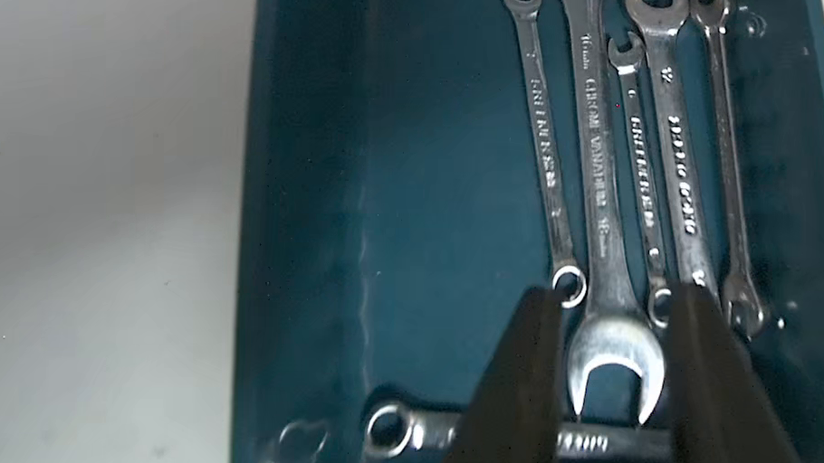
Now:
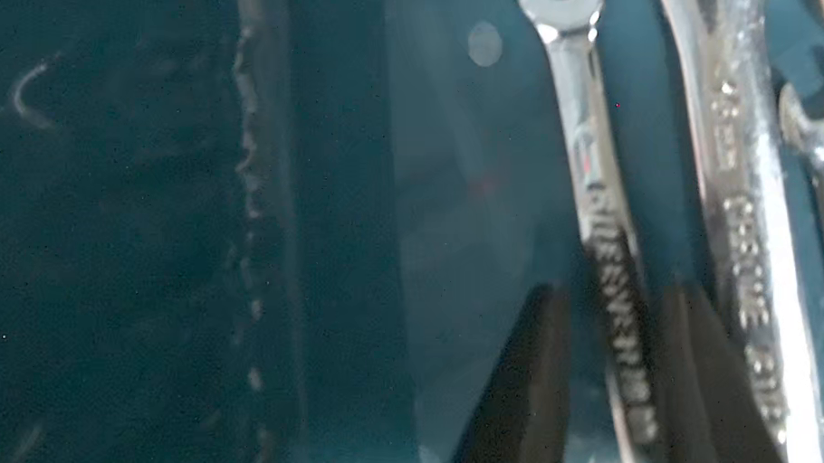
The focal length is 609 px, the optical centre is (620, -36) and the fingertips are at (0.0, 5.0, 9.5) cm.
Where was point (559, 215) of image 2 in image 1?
[517, 89]
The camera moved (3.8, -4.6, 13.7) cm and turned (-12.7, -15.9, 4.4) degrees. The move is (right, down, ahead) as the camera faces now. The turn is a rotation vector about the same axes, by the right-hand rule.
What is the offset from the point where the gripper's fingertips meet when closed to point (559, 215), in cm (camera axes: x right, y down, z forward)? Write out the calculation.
Same point in image 1: (517, 89)
Lens distortion: small
Without the rotation = (517, 89) rotated by (12.7, 15.9, -4.4) degrees = (693, -48)
Shift in y = -48 - 215 = -263 px
Pixels from centre = -48 - (-36) = -12 px
Depth = (focal length * move down - pixels from centre * move ahead) / shift = (609 * (-4.6) - (-12) * 13.7) / (-263) = (-2801.4 - (-164.4)) / (-263) = -2637 / (-263) = 10.0 cm
Right of the camera: about -1.0 cm
Down from the camera: about 3.9 cm
Offset = (right, down, depth) - fingertips = (-1.0, 3.9, 10.0) - (0.0, 5.0, 9.5) = (-1.0, -1.1, 0.5) cm
Is that point where the fingertips would close? maybe
